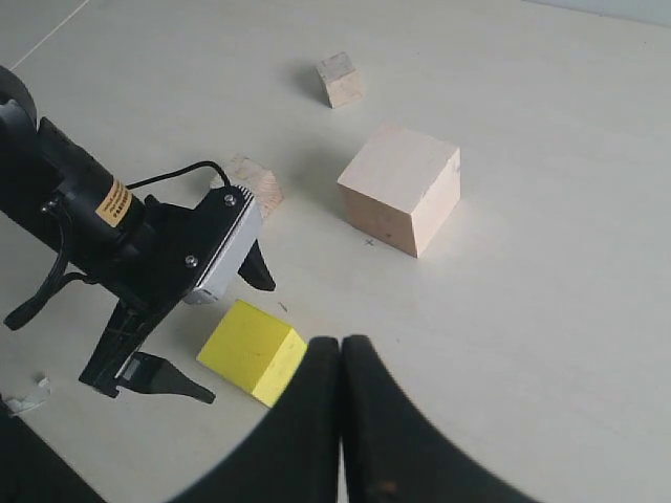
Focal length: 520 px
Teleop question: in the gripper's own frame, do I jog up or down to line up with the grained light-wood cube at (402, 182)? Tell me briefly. The gripper should go down.
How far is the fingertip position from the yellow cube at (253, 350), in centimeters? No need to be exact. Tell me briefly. Something like 31 centimetres.
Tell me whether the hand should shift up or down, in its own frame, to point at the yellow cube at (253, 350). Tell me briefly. Move the gripper down.
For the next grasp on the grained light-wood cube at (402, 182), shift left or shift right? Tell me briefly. Right, I think.
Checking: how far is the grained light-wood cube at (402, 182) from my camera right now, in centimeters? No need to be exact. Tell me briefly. Looks like 45 centimetres.
